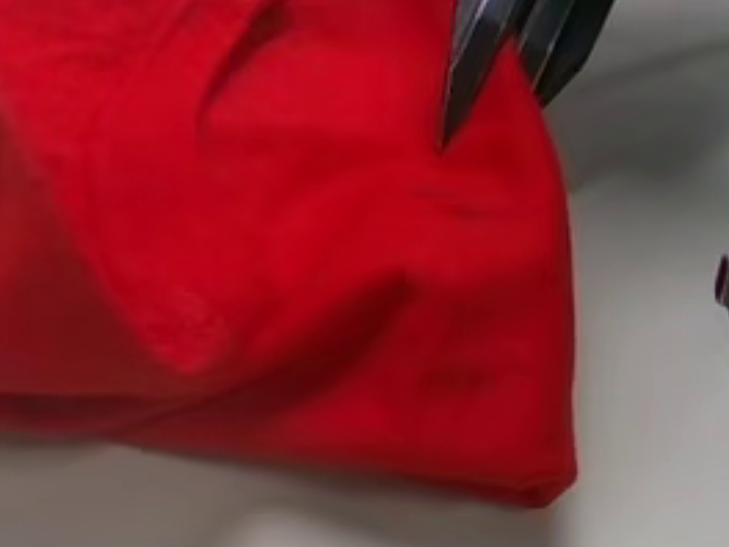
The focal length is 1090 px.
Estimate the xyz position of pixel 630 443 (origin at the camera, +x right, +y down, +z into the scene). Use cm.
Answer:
(4.6, 2.9, 20.0)

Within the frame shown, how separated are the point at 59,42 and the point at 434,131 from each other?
0.093 m

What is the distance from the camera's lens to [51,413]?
18.6 cm

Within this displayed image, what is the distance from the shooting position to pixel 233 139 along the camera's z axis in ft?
0.764

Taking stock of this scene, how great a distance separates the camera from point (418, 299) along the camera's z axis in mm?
201

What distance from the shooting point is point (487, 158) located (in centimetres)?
23.2

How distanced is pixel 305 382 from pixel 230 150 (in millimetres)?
61

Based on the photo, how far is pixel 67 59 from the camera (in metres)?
0.250

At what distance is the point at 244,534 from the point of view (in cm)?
17.8

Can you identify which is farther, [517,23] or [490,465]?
[517,23]

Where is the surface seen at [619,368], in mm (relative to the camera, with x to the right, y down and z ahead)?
(47, 17, 211)

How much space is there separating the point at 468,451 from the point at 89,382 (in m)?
0.064

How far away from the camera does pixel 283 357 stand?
0.629ft

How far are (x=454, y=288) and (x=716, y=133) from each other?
99mm

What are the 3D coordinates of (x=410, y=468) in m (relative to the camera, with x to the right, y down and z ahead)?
(0.007, 0.032, 0.186)

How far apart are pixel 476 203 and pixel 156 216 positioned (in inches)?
2.53

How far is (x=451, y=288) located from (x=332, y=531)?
0.162 feet

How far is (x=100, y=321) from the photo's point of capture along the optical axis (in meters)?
0.166

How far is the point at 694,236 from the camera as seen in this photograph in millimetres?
241
